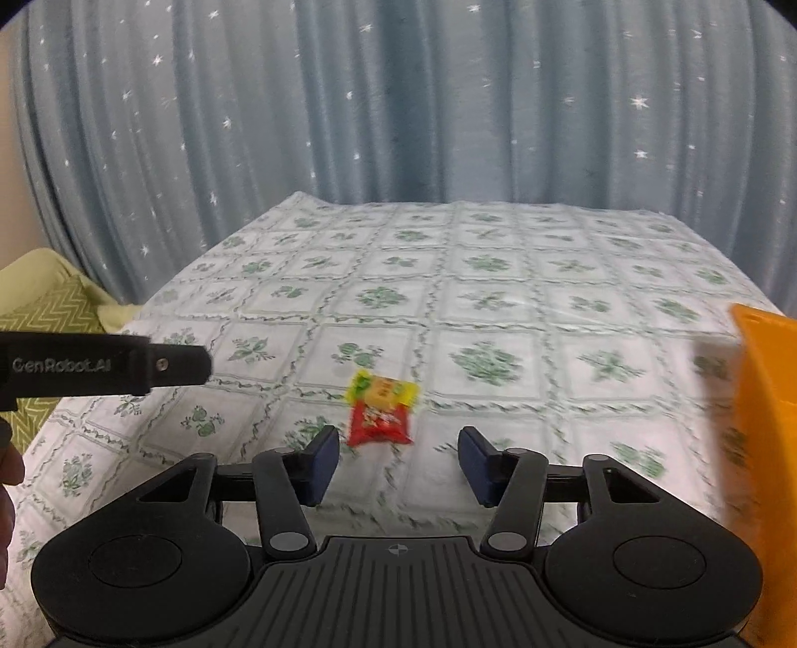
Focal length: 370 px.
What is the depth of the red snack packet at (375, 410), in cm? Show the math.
True span: about 3.9 cm
Edges: (350, 407), (410, 416)
Apparent span = sqrt((410 - 350)^2 + (416 - 407)^2) = 61 px
Depth = focal length * true span / apparent span = 370 * 3.9 / 61 = 23.7 cm
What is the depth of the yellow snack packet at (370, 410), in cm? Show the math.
True span: about 4.0 cm
Edges: (349, 407), (410, 416)
Apparent span = sqrt((410 - 349)^2 + (416 - 407)^2) = 62 px
Depth = focal length * true span / apparent span = 370 * 4.0 / 62 = 23.9 cm
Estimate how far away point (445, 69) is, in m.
0.499
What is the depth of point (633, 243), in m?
0.428
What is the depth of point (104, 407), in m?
0.271
